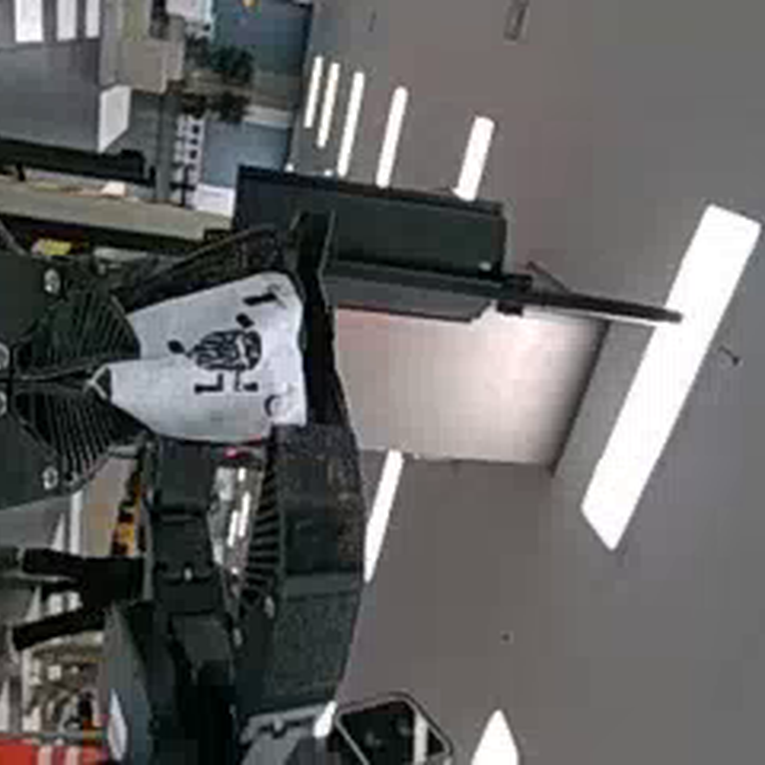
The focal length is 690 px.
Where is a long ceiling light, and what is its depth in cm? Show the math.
Position in the image: (670, 374)
Edges: (596, 533), (735, 214)
Apparent span = √((735 − 596)² + (533 − 214)²) = 348 px
True span ≈ 123.7 cm
Distance = focal length × true span ÷ apparent span = 690 × 123.7 ÷ 348 = 245.3 cm
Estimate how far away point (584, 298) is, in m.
1.835
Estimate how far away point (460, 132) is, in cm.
471.6
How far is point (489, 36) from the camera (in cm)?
440.5
